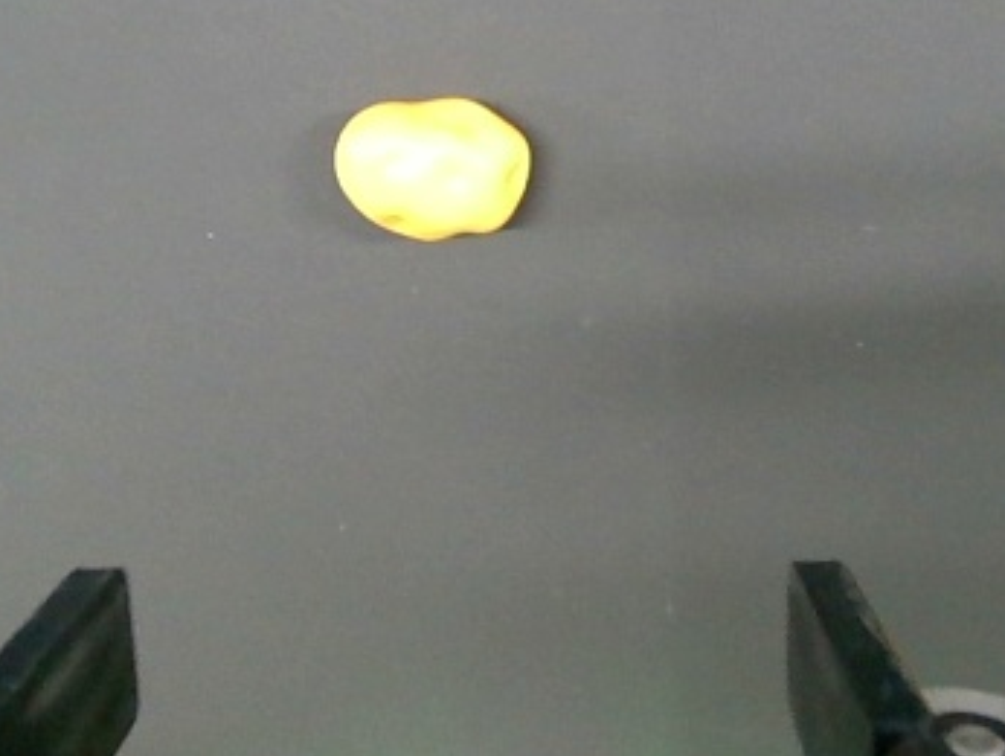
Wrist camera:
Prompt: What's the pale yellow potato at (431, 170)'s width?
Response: roughly 9.2 centimeters

